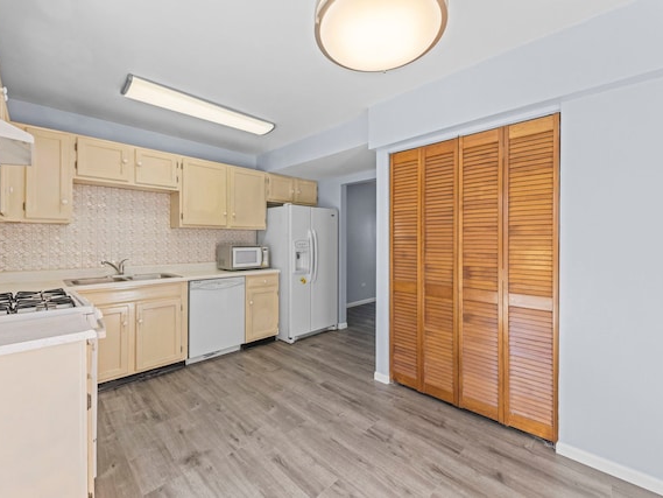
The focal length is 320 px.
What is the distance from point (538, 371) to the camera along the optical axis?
2021mm

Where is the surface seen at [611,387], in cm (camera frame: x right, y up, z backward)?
(157, -78, -174)

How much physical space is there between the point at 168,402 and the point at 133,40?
259 centimetres

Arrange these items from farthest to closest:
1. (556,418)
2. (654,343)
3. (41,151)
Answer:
1. (41,151)
2. (556,418)
3. (654,343)

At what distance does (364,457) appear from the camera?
1.92 metres

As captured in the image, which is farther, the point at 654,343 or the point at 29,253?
the point at 29,253

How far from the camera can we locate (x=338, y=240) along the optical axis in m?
4.61

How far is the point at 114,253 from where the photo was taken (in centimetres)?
331

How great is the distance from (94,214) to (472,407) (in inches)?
151

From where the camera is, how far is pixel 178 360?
128 inches

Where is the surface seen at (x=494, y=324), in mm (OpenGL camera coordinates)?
(1157, -536, -2212)

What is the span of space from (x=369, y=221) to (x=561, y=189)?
493 centimetres

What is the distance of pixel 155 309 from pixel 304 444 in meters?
1.95

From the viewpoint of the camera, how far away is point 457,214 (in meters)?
2.40

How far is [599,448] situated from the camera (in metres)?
1.77

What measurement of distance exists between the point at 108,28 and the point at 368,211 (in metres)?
5.35

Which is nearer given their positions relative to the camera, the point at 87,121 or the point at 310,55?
the point at 310,55

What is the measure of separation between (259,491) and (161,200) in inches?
122

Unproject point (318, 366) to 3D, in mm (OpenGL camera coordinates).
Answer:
(-129, -1222, -3292)

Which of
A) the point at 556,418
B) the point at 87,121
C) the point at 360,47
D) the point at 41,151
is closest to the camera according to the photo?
the point at 360,47

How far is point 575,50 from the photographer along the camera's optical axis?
179 centimetres

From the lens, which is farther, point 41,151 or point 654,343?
point 41,151

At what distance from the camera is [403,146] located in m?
2.74
